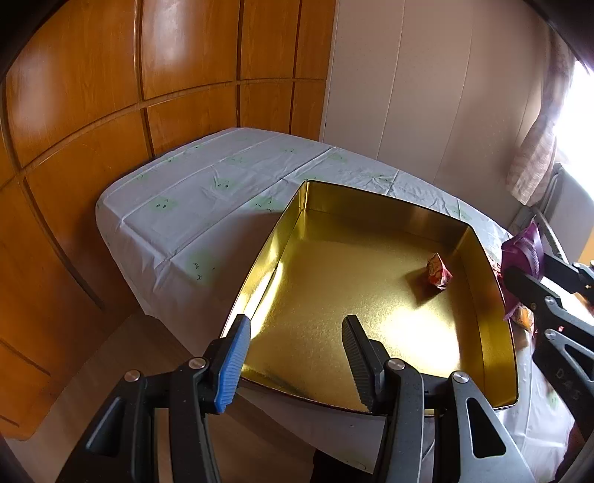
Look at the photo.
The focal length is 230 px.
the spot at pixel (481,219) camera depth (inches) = 15.6
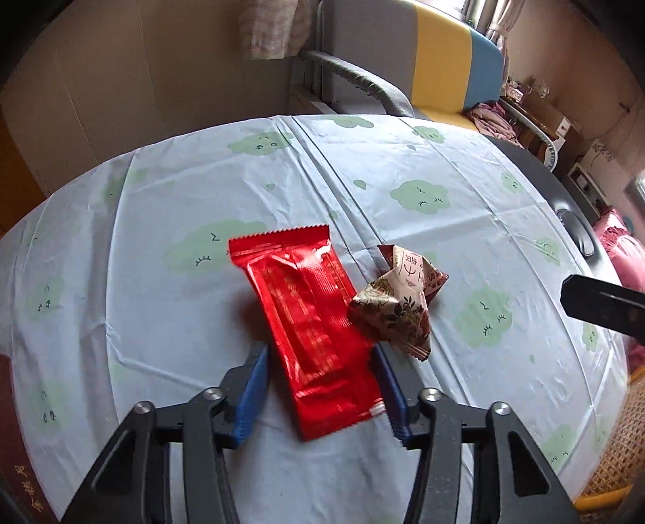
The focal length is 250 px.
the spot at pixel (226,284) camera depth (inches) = 5.6
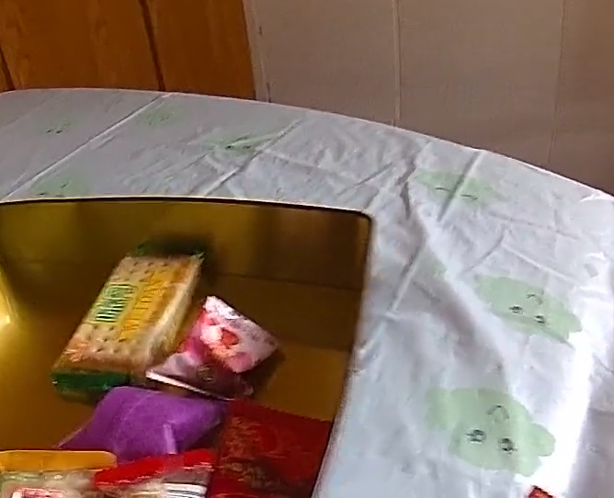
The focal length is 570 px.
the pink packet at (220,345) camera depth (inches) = 10.1
